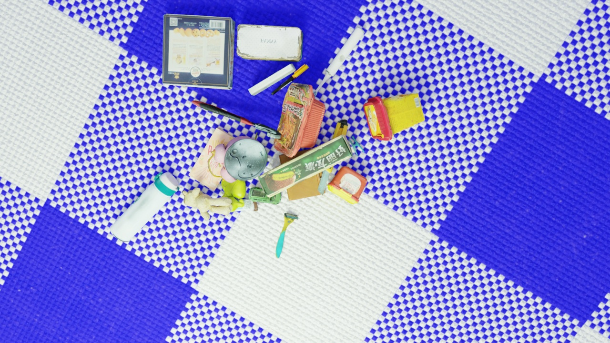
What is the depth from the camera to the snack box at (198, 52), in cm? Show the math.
Opposite edges: (199, 15), (199, 87)
Physical size parallel to the image plane: about 19.1 cm
Size in the image = 87 - 15 = 72 px
Focal length: about 440 px
Distance = focal length * physical size / size in the image = 440 * 19.1 / 72 = 116.7 cm
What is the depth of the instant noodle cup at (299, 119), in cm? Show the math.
Opposite edges: (309, 84), (289, 157)
Physical size parallel to the image plane: about 19.5 cm
Size in the image = sqrt((309 - 289)^2 + (157 - 84)^2) = 76 px
Distance = focal length * physical size / size in the image = 440 * 19.5 / 76 = 112.9 cm
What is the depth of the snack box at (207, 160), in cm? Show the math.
Opposite edges: (230, 135), (201, 184)
Physical size parallel to the image plane: about 15.9 cm
Size in the image = sqrt((230 - 201)^2 + (184 - 135)^2) = 57 px
Distance = focal length * physical size / size in the image = 440 * 15.9 / 57 = 122.7 cm
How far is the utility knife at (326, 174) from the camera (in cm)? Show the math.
Opposite edges: (344, 119), (320, 193)
Physical size parallel to the image plane: about 21.1 cm
Size in the image = sqrt((344 - 320)^2 + (193 - 119)^2) = 78 px
Distance = focal length * physical size / size in the image = 440 * 21.1 / 78 = 119.0 cm
